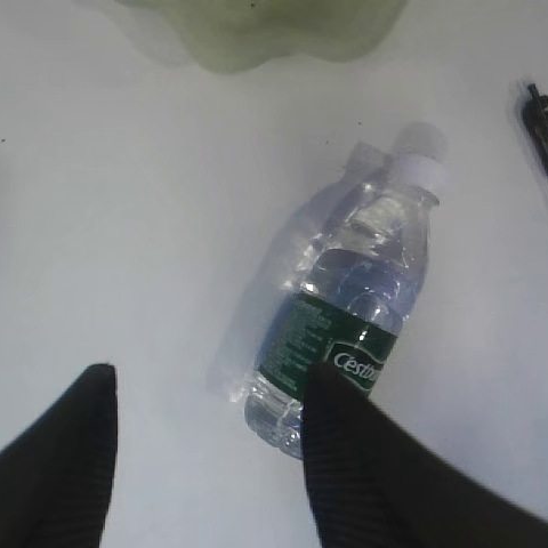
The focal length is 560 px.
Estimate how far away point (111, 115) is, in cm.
34.8
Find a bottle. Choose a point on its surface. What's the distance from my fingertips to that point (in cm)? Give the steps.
Where the fingertips would meet: at (210, 403), depth ≈ 12.0 cm
Bottle: at (349, 307), depth ≈ 29.5 cm
Ahead = object depth - fingertip depth = 29.5 - 12.0 = 17.5 cm
Right of the fingertips ≈ 7.7 cm
Down from the fingertips ≈ -0.4 cm
Distance = √(ahead² + right² + down²) = √(17.5² + 7.7² + (-0.4)²) = 19.1 cm
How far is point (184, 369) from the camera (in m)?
0.355
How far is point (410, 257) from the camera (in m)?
0.302
